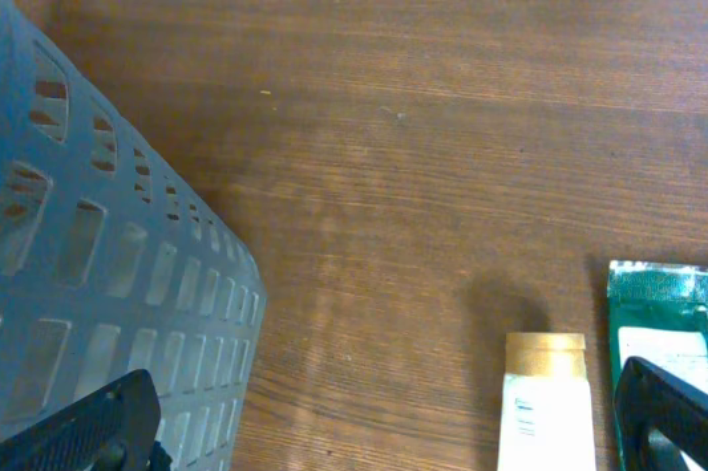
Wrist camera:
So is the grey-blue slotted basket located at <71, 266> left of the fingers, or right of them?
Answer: Left, as far as I can tell.
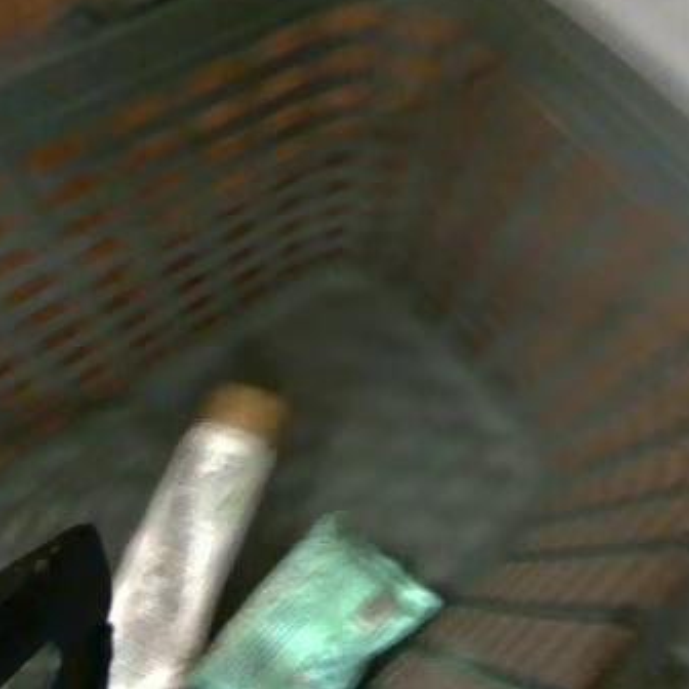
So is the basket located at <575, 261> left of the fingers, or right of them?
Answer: Right, as far as I can tell.
